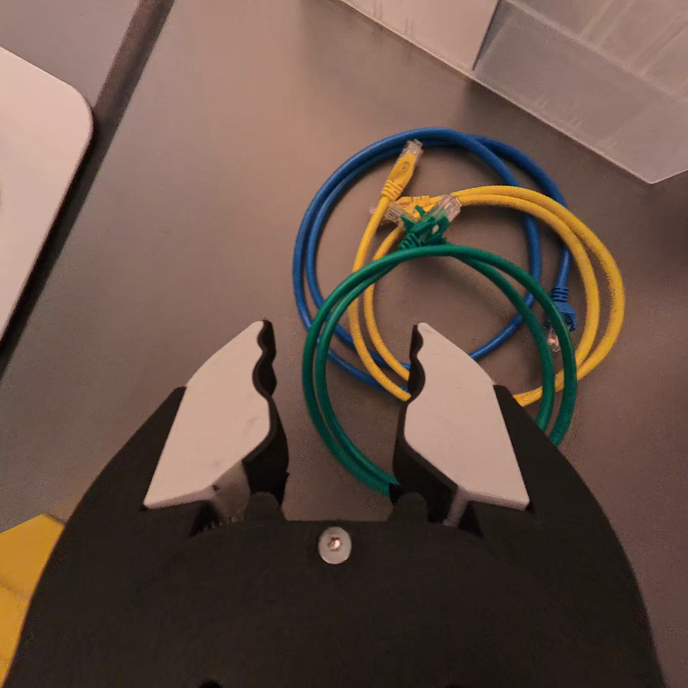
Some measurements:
1. i need the depth for the point at (399, 217)
Give it in meters. Just the number.
0.176
2. How far does the camera sit from the point at (386, 38), in meters? Just the number.
0.189
3. Report the point-to-point distance between the point at (182, 38) and the point at (386, 38). Give it in meters. Just the number.
0.141
4. What's the depth of the point at (182, 38) in this frame, in meters? Just the number.
0.200
5. Which one is less deep in the scene, the point at (41, 240) or the point at (535, 2)?
point at (535, 2)
6. The point at (399, 217) and the point at (264, 24): distance, in meters? Just the number.
0.165
7. What's the depth of the point at (264, 24) in this frame, in meters? Just the number.
0.195
8. Would you say the point at (280, 414) lies more than 0.19 meters from where the camera is? Answer yes or no.
No.
